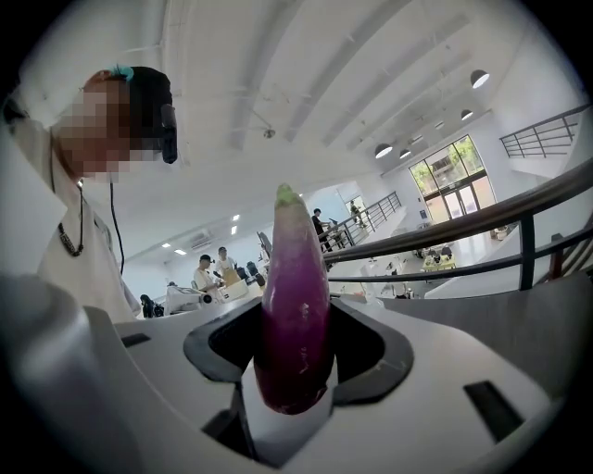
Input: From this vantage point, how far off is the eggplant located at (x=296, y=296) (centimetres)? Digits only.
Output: 7.8
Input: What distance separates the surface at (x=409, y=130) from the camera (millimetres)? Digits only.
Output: 3646
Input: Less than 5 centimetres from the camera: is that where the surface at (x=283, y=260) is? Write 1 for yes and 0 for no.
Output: 0
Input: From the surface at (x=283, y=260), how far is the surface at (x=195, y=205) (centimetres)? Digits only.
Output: 285.9
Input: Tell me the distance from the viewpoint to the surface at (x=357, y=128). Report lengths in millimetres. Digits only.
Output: 3534
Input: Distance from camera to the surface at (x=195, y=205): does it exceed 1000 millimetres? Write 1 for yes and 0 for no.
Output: 1
